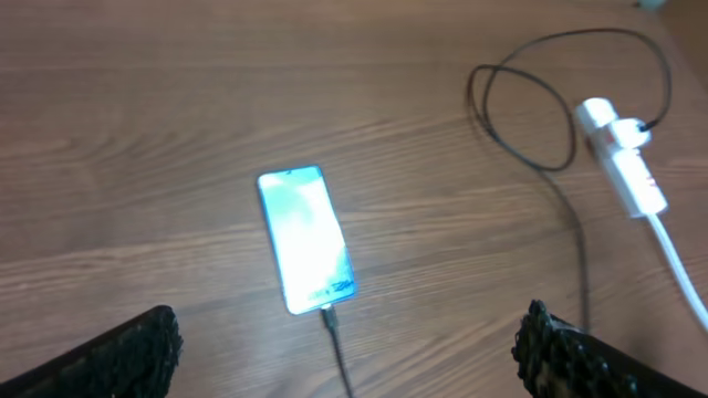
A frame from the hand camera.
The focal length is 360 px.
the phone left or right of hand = Left
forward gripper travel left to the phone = 25.1 centimeters
